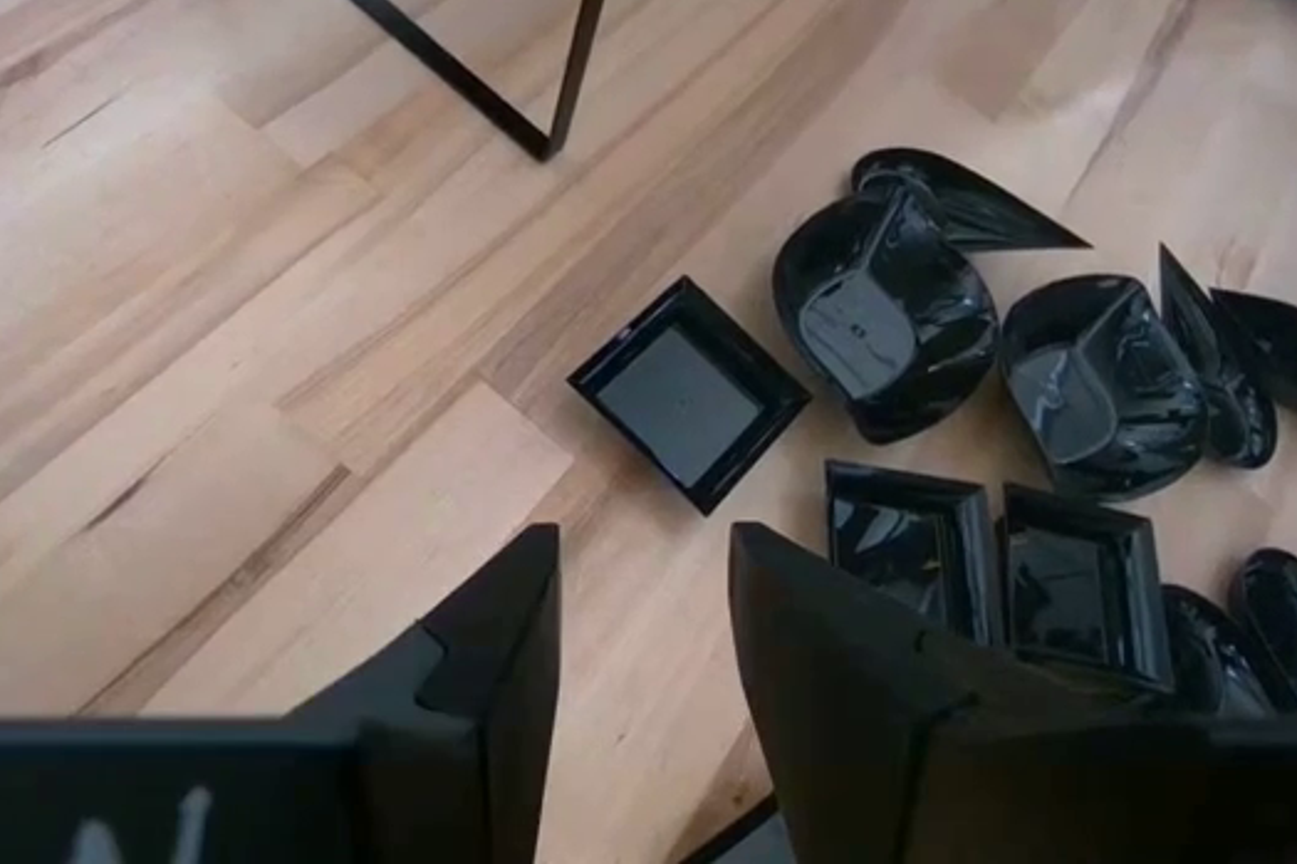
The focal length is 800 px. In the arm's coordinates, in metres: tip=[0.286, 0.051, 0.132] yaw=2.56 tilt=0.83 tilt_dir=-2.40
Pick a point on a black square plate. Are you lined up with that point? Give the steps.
Black square plate: pixel (1085, 612)
Where the gripper would land, going straight down: (494, 696)
Gap right in the picture: about 0.202 m
Gap up in the picture: about 0.030 m
Picture right, in the arm's axes = (cos(yaw), sin(yaw)) = (cos(2.56), sin(2.56)) = (-0.836, 0.549)
Picture up, in the arm's axes = (-sin(yaw), cos(yaw)) = (-0.549, -0.836)
Move = gap right * picture right + gap up * picture up = 0.202 * (-0.836, 0.549) + 0.030 * (-0.549, -0.836) = (-0.185, 0.086) m
Target = tip + move = (0.286, 0.051) + (-0.185, 0.086) = (0.101, 0.137) m
Length of the move = sqrt((-0.185)^2 + 0.086^2) = 0.204 m
Lined up (within 0.02 m)? 0.204 >= 0.02, so no
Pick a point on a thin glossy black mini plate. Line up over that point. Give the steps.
Thin glossy black mini plate: pixel (684, 382)
Where the gripper would land, going straight down: (494, 696)
Gap right in the picture: about 0.059 m
Gap up in the picture: about 0.102 m
Picture right, in the arm's axes = (cos(yaw), sin(yaw)) = (cos(2.56), sin(2.56)) = (-0.836, 0.549)
Picture up, in the arm's axes = (-sin(yaw), cos(yaw)) = (-0.549, -0.836)
Move = gap right * picture right + gap up * picture up = 0.059 * (-0.836, 0.549) + 0.102 * (-0.549, -0.836) = (-0.105, -0.053) m
Target = tip + move = (0.286, 0.051) + (-0.105, -0.053) = (0.181, -0.002) m
Length of the move = sqrt((-0.105)^2 + (-0.053)^2) = 0.118 m
Lined up before the move (within 0.02 m)? 0.118 >= 0.02, so no
